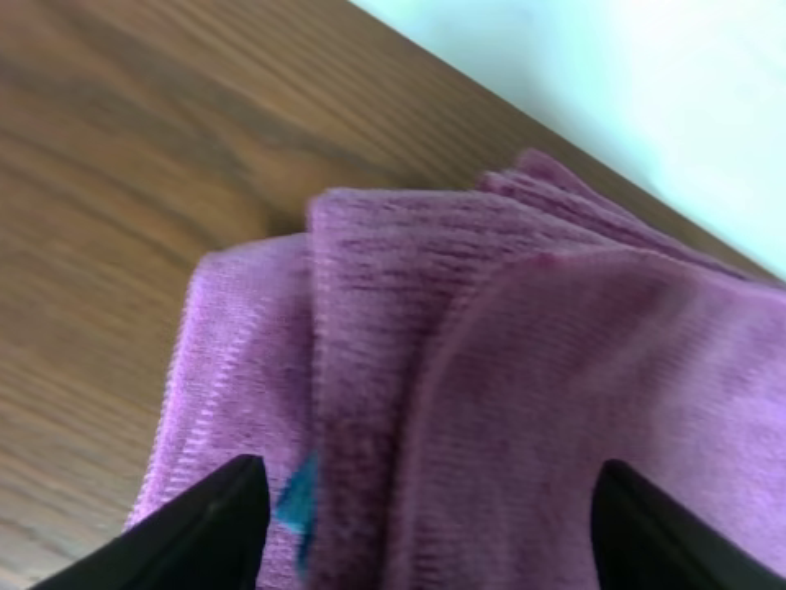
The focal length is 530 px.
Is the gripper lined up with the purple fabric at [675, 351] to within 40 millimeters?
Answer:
nope
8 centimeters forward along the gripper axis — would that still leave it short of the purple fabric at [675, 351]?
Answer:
nope
